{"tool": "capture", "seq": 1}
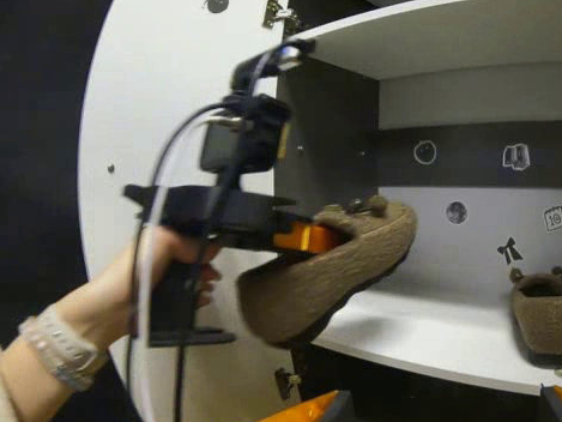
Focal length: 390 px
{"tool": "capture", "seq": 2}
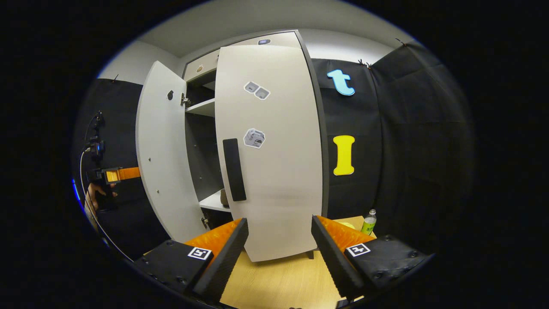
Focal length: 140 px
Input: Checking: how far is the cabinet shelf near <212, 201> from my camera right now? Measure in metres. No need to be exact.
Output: 0.52 m
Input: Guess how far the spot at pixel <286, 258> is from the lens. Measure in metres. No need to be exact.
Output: 0.46 m
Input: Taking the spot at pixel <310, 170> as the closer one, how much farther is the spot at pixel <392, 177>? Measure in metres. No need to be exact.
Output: 0.41 m
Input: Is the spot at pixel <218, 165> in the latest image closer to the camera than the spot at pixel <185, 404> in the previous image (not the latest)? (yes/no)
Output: No
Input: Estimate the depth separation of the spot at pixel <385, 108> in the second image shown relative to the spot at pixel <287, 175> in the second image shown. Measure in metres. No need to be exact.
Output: 0.38 m
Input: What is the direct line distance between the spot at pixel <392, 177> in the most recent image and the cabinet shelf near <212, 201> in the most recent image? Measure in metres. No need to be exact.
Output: 1.13 m
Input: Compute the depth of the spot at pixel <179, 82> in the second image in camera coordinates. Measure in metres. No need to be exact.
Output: 0.40 m
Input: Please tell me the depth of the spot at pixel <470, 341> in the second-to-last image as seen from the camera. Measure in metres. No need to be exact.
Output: 0.40 m
